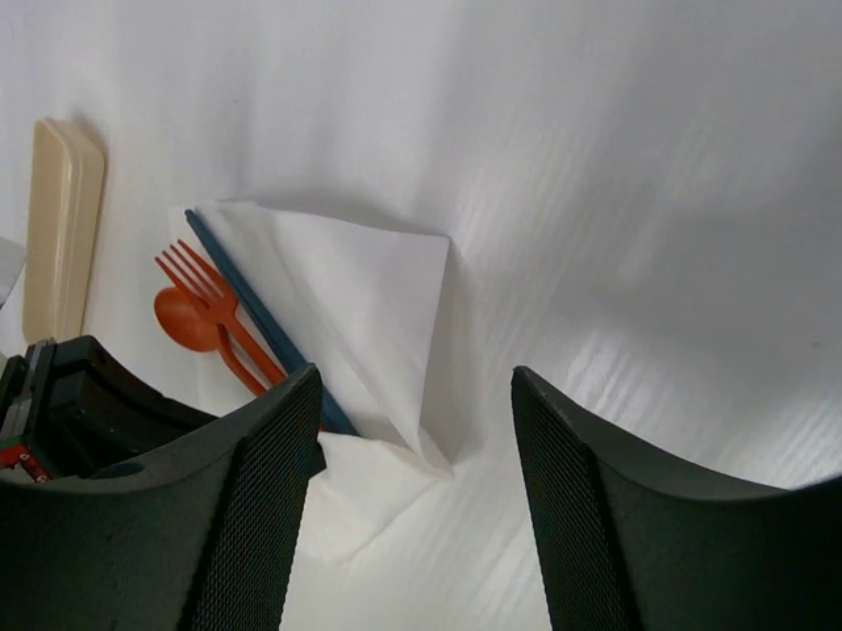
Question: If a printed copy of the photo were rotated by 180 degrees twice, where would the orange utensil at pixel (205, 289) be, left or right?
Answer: left

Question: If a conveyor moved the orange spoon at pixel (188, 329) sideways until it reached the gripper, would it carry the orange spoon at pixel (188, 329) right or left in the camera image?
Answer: right

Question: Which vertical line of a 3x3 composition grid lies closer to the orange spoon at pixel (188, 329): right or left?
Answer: left

